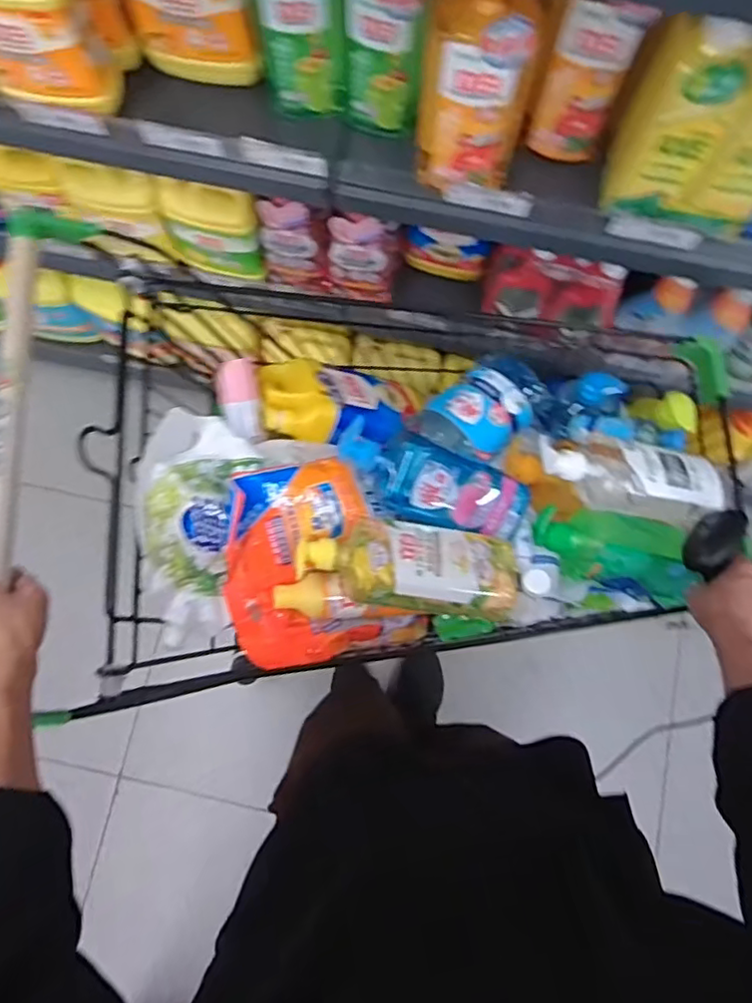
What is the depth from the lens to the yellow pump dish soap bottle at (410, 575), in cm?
71.4
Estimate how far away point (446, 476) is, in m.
0.722
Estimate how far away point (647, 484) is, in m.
0.757
